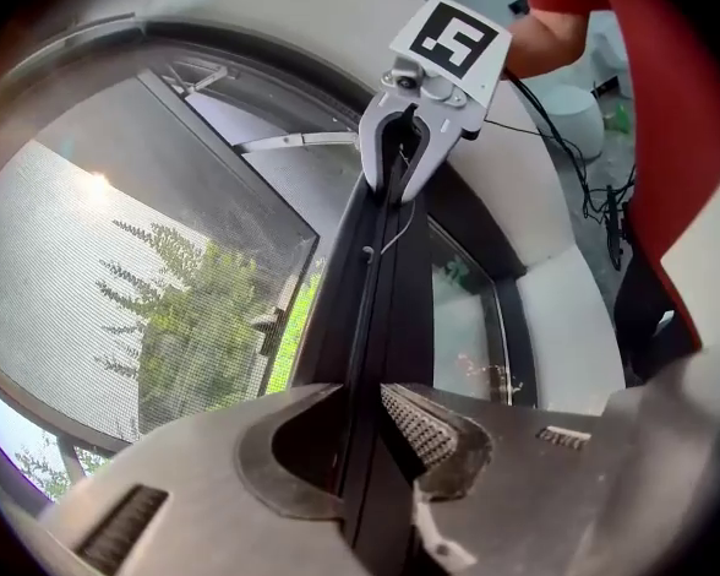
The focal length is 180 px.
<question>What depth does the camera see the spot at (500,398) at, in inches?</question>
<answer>About 19in.</answer>
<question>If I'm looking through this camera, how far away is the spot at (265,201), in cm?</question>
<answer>The camera is 47cm from the spot at (265,201).</answer>
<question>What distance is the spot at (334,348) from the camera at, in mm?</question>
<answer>Roughly 104mm.</answer>
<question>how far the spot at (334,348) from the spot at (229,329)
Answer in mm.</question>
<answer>roughly 390mm</answer>
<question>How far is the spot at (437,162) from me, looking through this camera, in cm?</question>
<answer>It's about 15cm away.</answer>
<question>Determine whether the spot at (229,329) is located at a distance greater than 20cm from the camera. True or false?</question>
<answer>true</answer>
